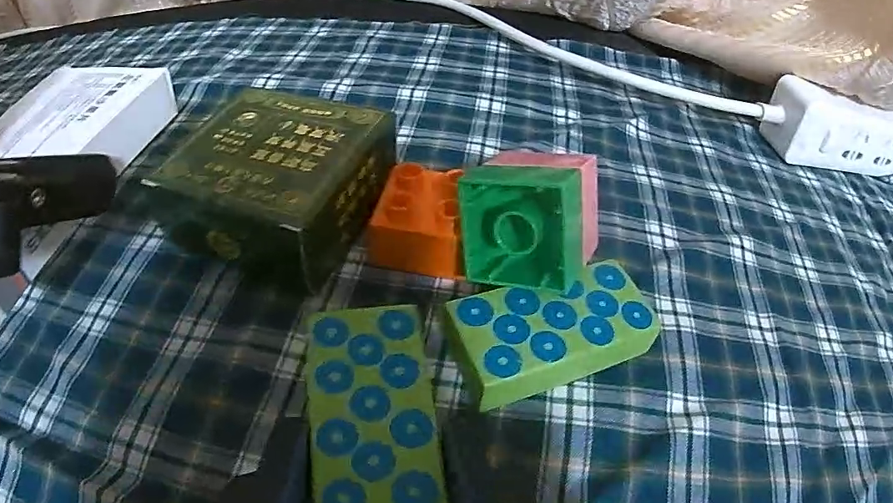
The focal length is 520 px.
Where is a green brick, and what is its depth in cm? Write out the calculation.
Pixel: (375, 459)
Opposite edges: (312, 428), (436, 419)
Size in pixels = sqrt((436 - 312)^2 + (428 - 419)^2) = 124 px
Physical size: about 2.8 cm
Depth = focal length * physical size / size in pixels = 520 * 2.8 / 124 = 11.7 cm
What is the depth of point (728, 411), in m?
0.128
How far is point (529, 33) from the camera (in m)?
0.293
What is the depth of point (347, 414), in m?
0.115
